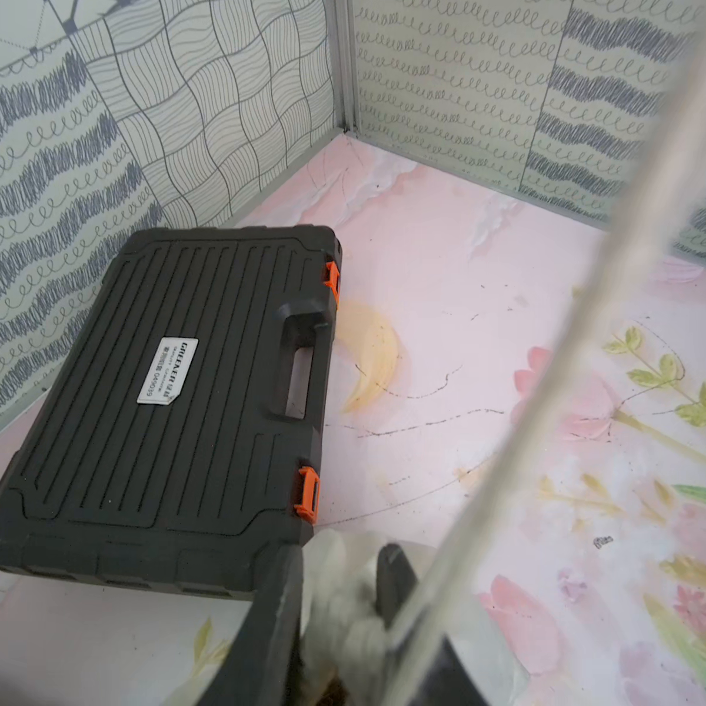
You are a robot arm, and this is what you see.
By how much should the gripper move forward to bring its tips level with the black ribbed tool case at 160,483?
Looks like 7.2 in.
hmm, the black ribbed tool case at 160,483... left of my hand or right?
Should be left.
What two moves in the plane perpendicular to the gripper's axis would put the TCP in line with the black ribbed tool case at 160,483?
Move the gripper 5.9 in to the left and 6.2 in down.
